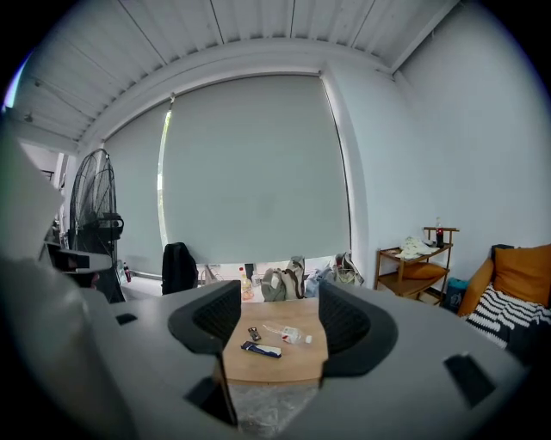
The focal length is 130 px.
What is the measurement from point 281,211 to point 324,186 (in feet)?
1.339

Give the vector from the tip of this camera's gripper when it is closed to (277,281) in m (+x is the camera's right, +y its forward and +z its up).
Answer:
(-0.007, 0.754, -0.378)

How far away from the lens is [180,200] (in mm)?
1000

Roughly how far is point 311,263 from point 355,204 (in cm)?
60.2

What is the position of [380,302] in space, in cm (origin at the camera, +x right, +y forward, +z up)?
(4.9, 4.8, -4.0)

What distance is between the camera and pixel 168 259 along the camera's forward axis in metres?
0.836

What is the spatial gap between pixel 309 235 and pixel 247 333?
30.96 inches

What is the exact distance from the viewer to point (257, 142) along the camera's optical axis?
0.994m

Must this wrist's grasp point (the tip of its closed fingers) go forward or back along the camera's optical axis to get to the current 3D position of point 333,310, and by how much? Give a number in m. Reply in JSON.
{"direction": "back", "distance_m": 0.040}

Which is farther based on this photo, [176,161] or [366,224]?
[176,161]

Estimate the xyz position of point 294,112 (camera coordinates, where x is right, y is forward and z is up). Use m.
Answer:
(0.139, 0.988, 0.990)

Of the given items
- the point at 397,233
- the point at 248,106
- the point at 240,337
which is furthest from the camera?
the point at 248,106

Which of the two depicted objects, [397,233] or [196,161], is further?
[196,161]

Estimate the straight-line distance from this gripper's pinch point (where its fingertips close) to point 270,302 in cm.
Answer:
81.0

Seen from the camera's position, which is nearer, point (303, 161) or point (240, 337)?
point (240, 337)

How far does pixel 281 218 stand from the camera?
3.346ft

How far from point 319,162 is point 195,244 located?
1.279 metres

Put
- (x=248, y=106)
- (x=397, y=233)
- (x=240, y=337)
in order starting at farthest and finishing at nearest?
(x=248, y=106)
(x=397, y=233)
(x=240, y=337)

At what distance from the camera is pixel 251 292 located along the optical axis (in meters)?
0.893

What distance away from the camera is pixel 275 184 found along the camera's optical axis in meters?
1.009

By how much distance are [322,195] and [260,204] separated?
50.4cm

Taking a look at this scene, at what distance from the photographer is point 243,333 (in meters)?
0.504

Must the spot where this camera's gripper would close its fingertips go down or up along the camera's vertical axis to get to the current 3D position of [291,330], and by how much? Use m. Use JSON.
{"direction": "down", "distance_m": 0.476}

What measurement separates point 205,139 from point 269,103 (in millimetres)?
688

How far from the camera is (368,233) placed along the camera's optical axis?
83.8 centimetres

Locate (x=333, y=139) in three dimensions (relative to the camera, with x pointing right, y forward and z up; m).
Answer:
(0.480, 1.004, 0.717)

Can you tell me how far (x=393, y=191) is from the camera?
818 mm
